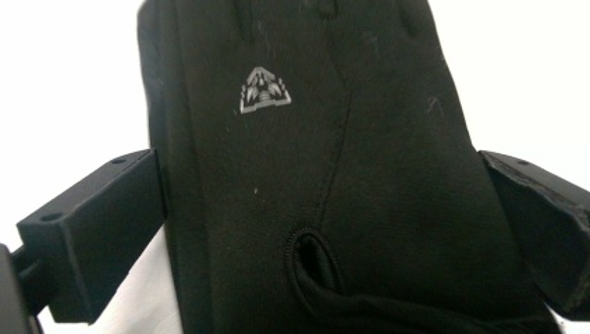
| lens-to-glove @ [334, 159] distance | 8.9 centimetres. |
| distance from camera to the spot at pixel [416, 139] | 9.1 centimetres. |
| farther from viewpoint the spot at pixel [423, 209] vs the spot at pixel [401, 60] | The spot at pixel [401, 60]. |
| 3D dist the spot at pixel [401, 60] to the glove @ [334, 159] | 4.7 centimetres. |
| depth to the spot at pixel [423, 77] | 10.2 centimetres. |
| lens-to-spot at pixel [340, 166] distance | 8.8 centimetres. |
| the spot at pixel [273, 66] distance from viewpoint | 10.7 centimetres. |
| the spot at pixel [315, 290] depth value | 7.6 centimetres. |
